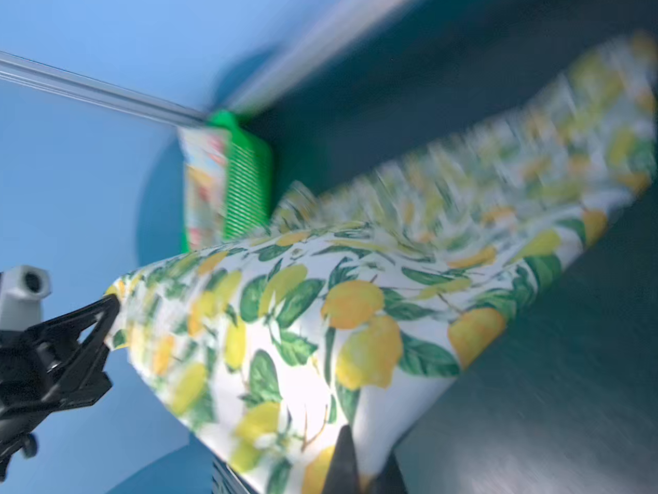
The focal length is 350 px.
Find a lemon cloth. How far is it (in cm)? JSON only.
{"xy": [305, 329], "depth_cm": 13.2}
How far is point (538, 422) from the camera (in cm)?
28.0
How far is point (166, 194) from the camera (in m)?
0.76
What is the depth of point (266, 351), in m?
0.15
